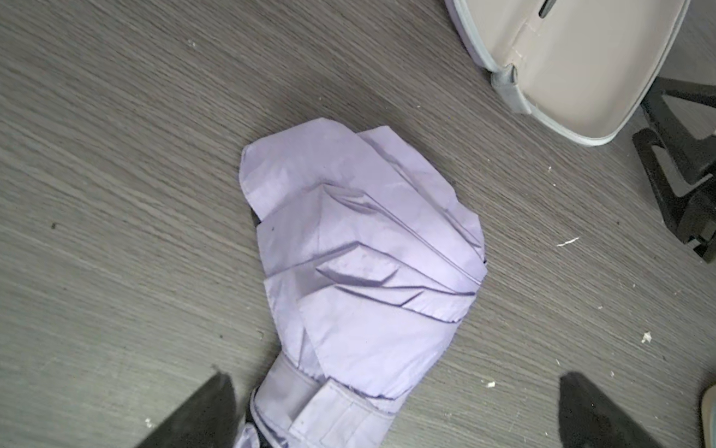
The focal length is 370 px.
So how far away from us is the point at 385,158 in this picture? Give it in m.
0.184 m
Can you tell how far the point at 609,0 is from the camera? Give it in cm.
26.2 cm
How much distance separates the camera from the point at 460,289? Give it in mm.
192 mm
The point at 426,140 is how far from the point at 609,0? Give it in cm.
19.5 cm
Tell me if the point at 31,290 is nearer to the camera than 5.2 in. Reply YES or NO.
NO
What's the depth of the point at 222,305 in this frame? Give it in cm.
20.8 cm
